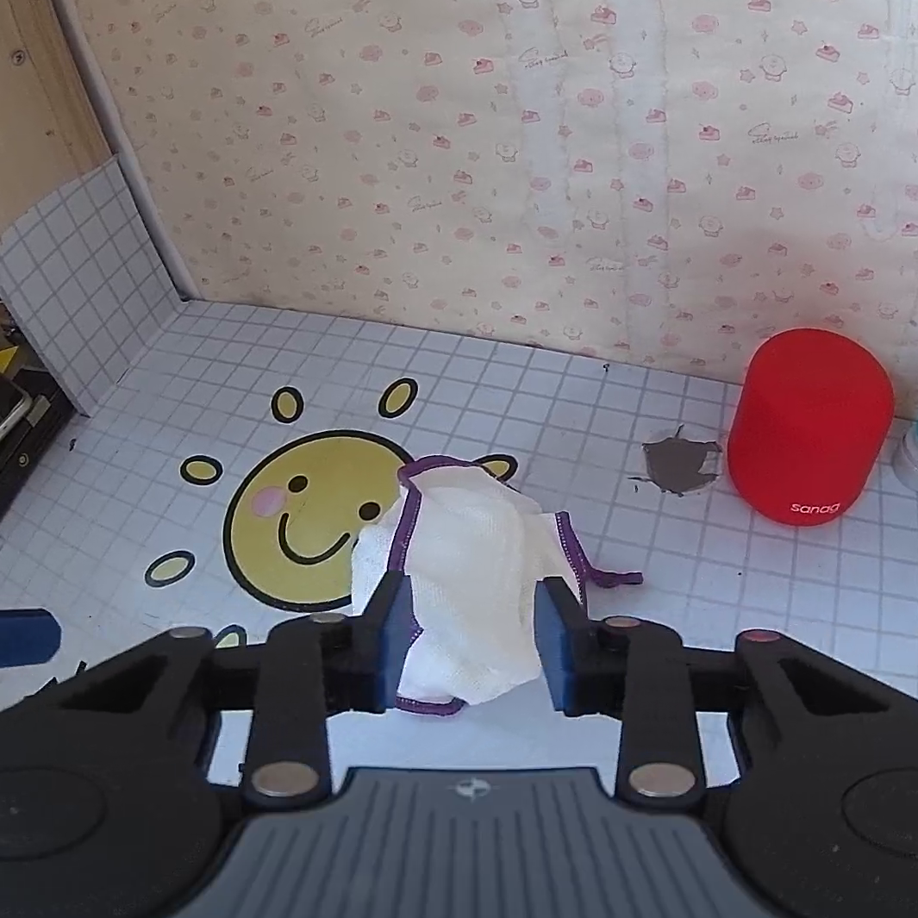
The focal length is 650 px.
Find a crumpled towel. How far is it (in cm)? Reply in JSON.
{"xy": [465, 582], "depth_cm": 23.1}
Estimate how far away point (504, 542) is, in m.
0.247
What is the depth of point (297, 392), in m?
0.411
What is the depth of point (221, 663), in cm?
8.5
